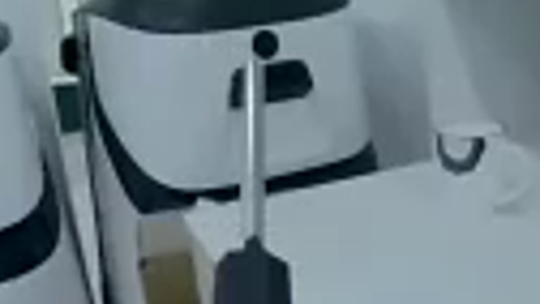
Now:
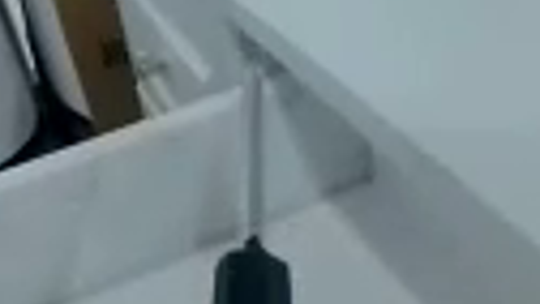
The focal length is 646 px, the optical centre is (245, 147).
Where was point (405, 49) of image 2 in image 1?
out of view
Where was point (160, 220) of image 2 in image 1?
out of view
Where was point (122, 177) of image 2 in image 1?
out of view
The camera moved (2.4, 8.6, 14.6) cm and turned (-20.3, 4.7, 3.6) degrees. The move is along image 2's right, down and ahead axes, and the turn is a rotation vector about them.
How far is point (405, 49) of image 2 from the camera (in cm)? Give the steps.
In image 1: out of view, so can't triangulate
Depth by eye: about 24.1 cm
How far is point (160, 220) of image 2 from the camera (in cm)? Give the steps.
In image 1: out of view, so can't triangulate
Depth by eye: about 33.4 cm
